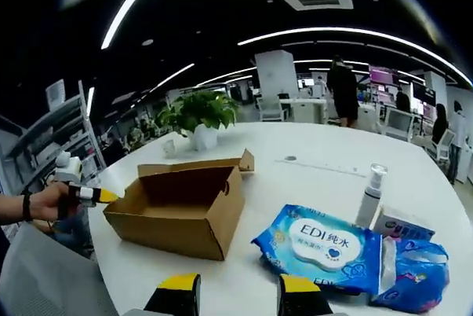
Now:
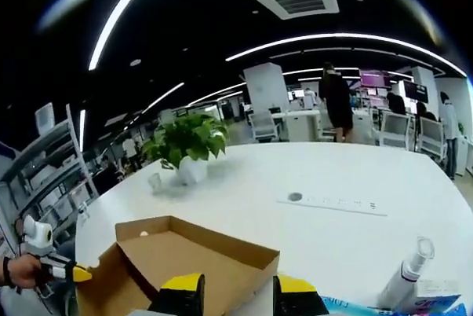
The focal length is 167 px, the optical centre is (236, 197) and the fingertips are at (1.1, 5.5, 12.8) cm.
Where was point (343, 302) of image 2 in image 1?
[321, 213]
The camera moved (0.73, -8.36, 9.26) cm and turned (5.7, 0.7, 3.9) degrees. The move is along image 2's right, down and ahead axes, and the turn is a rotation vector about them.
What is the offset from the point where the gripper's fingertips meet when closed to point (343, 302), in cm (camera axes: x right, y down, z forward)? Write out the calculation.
In image 1: (321, 213)
Lens distortion: too large to triangulate
Estimated depth ~ 14.0 cm
Right of the camera ~ 12.8 cm
Down from the camera ~ 12.5 cm
Offset = (right, down, depth) - fingertips = (12.8, 12.5, 14.0) - (1.1, 5.5, 12.8) = (11.7, 7.0, 1.2) cm
Between the fingers? no
